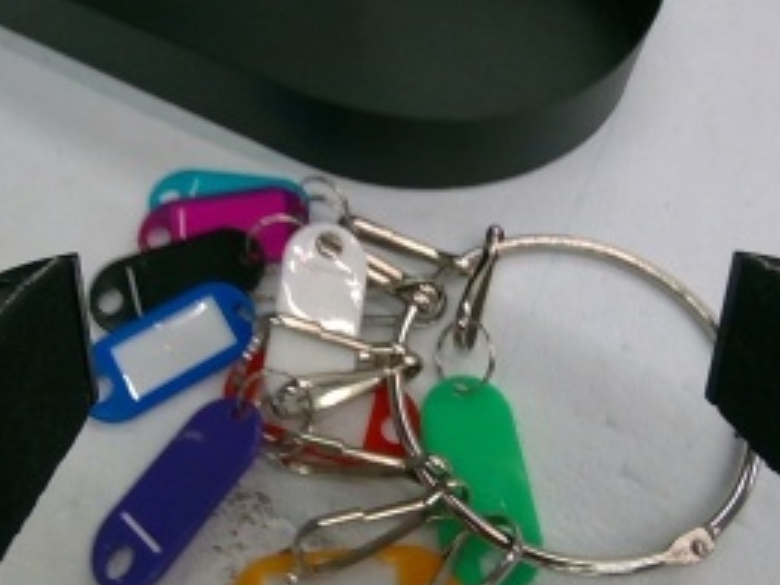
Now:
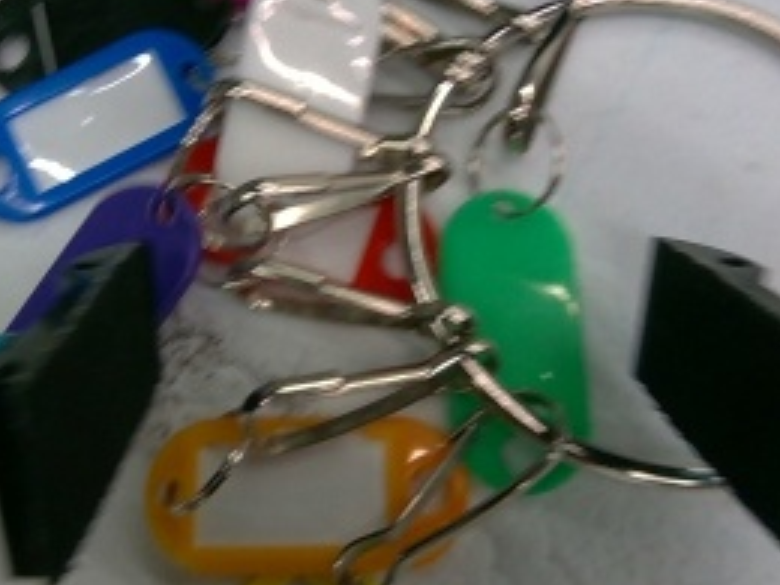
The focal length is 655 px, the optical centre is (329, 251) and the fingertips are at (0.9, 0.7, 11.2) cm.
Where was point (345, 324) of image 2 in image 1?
[360, 479]
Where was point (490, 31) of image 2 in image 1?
[438, 270]
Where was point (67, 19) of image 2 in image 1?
[149, 279]
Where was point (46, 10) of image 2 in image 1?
[134, 273]
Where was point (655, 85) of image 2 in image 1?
[552, 298]
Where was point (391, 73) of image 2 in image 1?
[376, 301]
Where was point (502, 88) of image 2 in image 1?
[450, 306]
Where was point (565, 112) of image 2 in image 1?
[495, 320]
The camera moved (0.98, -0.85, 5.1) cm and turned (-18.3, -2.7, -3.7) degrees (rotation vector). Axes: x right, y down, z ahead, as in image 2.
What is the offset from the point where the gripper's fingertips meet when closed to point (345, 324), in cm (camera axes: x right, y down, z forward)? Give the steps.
Same point in image 1: (360, 479)
Lens distortion: small
With the camera's turn undone = (360, 479) rotated by (18.3, 2.7, 3.7) degrees = (381, 264)
Disparity in y = 264 - 324 = -60 px
Pixels from centre = 264 - 251 = 13 px
Depth = (focal length * move down - pixels from centre * move ahead) / disparity = (655 * (-0.85) - 13 * 5.1) / (-60) = (-556.75 - 66.3) / (-60) = -623.05 / (-60) = 10.4 cm
Right of the camera = (x - centre x) * depth / focal length = (345 - 329) * 10.4 / 655 = 0.3 cm
Down from the camera = (y - centre y) * depth / focal length = (324 - 251) * 10.4 / 655 = 1.2 cm
From the fingertips = (right, down, depth) - fingertips = (0.3, 1.2, 10.4) - (0.9, 0.7, 11.2) = (-0.6, 0.5, -0.8) cm
If I closed now, would that point be between the fingertips? yes
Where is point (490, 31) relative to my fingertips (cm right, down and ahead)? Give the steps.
Same point in image 1: (438, 270)
Lens distortion: small, but the shift is too small to rely on once the turn is undone
Estimated depth ≈ 12.0 cm
Right of the camera = (x - centre x) * depth / focal length = (490 - 329) * 12.0 / 655 = 2.9 cm
Down from the camera = (y - centre y) * depth / focal length = (31 - 251) * 12.0 / 655 = -4.0 cm
From the fingertips = (right, down, depth) - fingertips = (2.9, -4.0, 12.0) - (0.9, 0.7, 11.2) = (2.0, -4.7, 0.8) cm
If I closed now, would that point be between the fingertips? no
